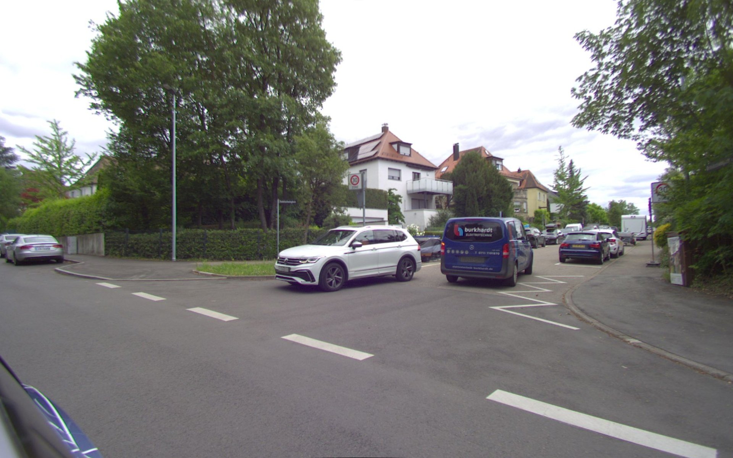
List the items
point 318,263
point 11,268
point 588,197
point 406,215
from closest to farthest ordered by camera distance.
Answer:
point 318,263, point 11,268, point 406,215, point 588,197

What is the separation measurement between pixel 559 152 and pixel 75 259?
67.9 m

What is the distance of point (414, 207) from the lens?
42.2 meters

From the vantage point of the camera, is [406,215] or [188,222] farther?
[406,215]

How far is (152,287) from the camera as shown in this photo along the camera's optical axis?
10567 mm

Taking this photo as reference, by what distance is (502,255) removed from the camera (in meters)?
9.26

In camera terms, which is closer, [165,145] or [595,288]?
[595,288]

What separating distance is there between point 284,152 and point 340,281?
13575 millimetres

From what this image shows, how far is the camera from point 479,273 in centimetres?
947

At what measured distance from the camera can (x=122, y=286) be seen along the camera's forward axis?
10.9 meters

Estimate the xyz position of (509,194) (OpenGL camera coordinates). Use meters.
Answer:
(16.87, 3.68, -43.17)

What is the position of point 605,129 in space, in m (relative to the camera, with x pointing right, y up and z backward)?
(5.96, 2.33, -9.29)

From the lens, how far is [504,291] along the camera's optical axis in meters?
9.47

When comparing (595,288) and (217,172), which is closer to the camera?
(595,288)

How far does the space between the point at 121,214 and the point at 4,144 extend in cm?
6130

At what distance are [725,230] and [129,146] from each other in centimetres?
2550

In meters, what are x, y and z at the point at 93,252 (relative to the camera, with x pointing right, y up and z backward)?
(-15.60, -1.38, -22.22)

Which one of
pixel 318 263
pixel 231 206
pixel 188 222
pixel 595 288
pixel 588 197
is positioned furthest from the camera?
pixel 588 197

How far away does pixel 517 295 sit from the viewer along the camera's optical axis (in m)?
8.92

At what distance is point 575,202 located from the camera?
64.0m

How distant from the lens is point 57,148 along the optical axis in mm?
44904

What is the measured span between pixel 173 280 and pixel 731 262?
14353 mm

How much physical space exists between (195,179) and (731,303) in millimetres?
24490
